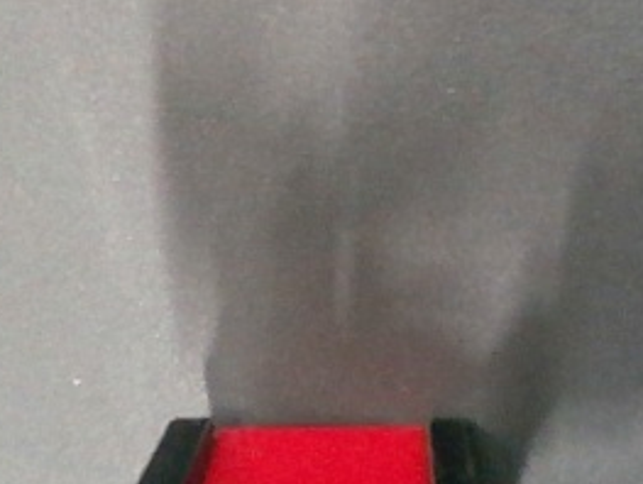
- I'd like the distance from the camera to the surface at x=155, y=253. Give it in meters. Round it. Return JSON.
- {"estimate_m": 0.16}
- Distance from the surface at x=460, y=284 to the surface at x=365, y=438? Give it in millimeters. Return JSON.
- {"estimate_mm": 29}
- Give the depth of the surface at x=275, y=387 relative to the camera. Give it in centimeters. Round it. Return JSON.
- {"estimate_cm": 16}
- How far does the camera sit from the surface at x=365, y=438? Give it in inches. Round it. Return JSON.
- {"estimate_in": 6}
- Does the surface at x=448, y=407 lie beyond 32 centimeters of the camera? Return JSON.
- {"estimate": false}
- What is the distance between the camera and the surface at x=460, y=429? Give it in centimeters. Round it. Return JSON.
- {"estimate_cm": 15}
